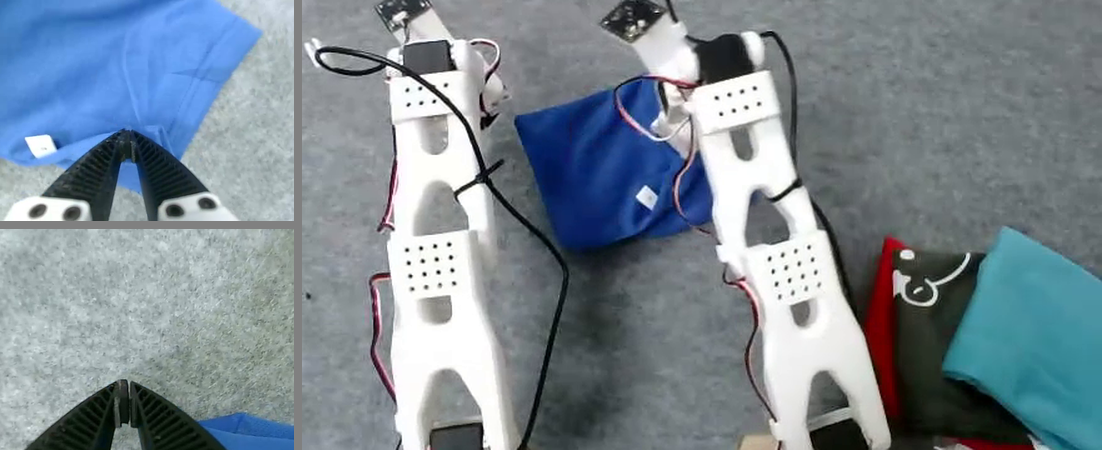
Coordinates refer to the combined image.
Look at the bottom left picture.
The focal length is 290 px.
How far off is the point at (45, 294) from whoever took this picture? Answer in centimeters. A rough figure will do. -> Roughly 13 cm.
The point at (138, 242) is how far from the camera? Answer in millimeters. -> Roughly 132 mm.
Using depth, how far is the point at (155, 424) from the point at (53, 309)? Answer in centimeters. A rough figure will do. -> Roughly 7 cm.
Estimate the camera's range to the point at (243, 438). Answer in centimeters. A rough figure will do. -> Roughly 13 cm.
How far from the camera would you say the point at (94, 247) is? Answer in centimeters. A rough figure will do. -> Roughly 13 cm.
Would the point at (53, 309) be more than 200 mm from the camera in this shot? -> No.
